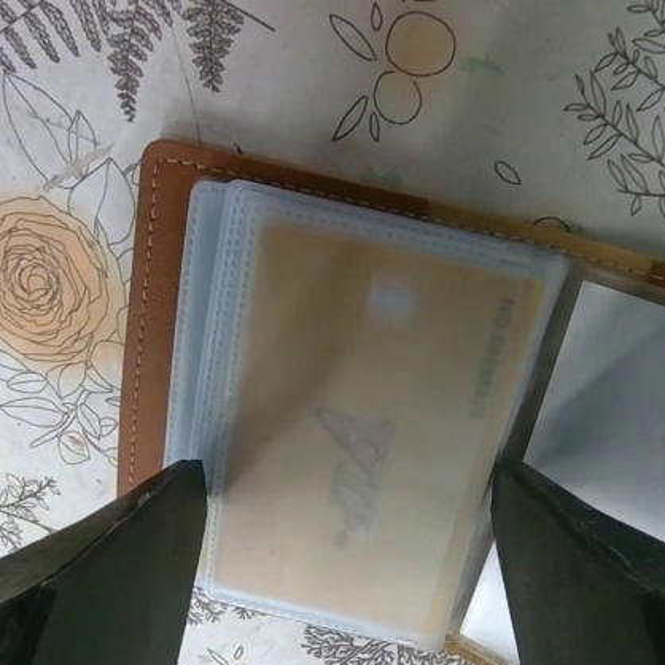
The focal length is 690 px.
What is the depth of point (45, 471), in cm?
17.7
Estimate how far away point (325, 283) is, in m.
0.132
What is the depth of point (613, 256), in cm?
13.2
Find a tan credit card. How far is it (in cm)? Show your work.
Pixel: (387, 330)
Opposite edges: (231, 402), (491, 461)
Apparent span = √((491 − 231)² + (461 − 402)²) = 267 px
True span ≈ 5.5 cm
Distance = focal length × true span ÷ apparent span = 690 × 5.5 ÷ 267 = 14.2 cm
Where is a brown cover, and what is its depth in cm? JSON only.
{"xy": [182, 163], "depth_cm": 14.0}
